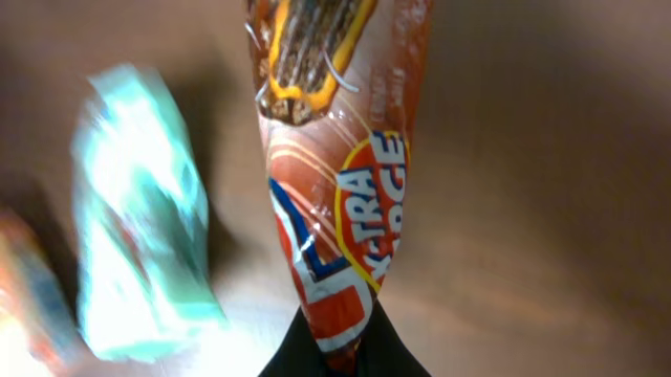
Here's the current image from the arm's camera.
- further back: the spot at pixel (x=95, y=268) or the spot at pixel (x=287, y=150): The spot at pixel (x=95, y=268)
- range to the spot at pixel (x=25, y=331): 14.3 cm
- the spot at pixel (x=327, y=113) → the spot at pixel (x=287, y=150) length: 1.0 cm
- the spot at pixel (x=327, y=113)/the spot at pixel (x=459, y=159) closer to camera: The spot at pixel (x=327, y=113)
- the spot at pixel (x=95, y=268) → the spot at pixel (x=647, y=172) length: 27.6 cm
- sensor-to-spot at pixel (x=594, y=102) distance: 18.1 cm
